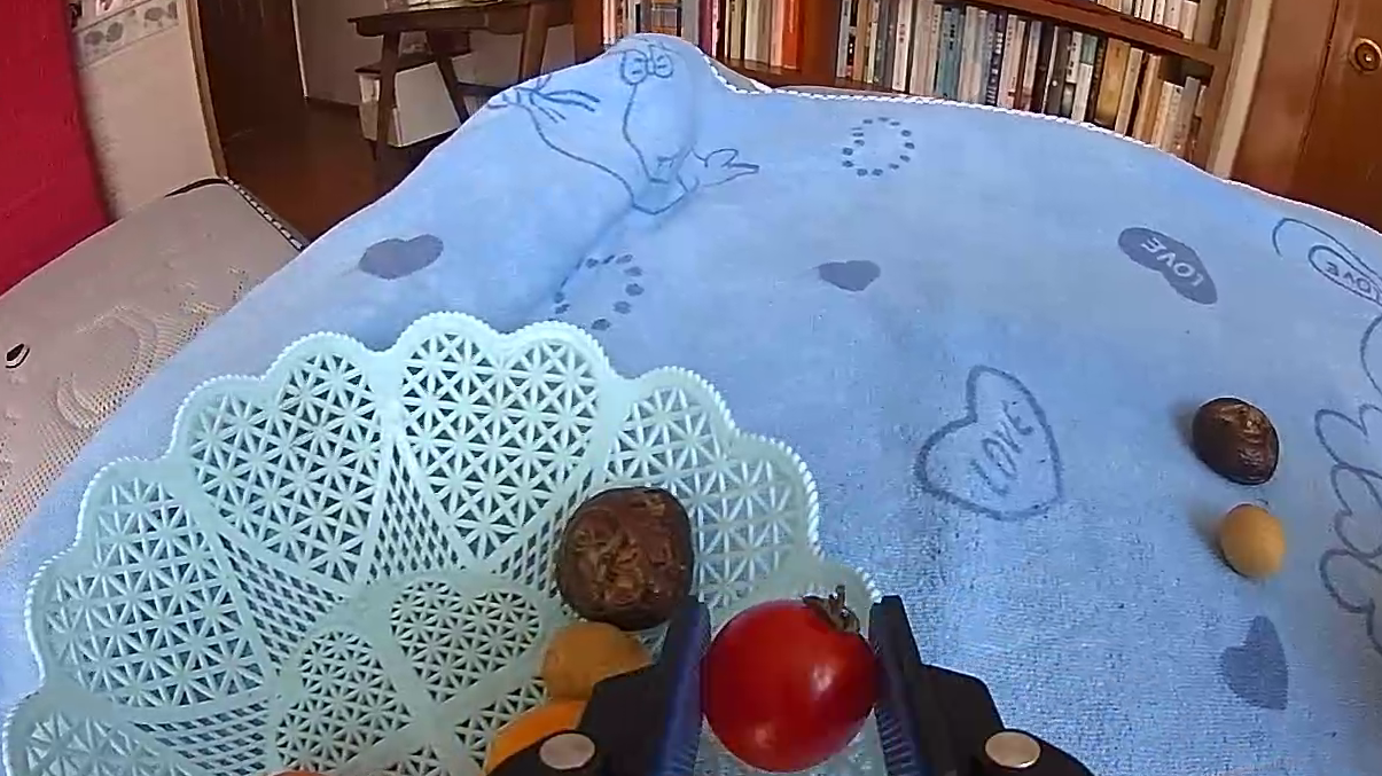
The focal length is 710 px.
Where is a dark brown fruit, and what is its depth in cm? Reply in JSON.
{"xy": [629, 553], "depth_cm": 17.5}
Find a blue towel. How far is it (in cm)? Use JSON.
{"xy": [985, 320], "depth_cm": 31.6}
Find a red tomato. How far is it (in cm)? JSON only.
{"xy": [788, 672], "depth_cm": 10.6}
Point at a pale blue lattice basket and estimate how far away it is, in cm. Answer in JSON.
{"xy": [322, 584], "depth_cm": 18.0}
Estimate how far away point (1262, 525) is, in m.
0.210
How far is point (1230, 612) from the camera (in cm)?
20.7
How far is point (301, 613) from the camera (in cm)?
17.3
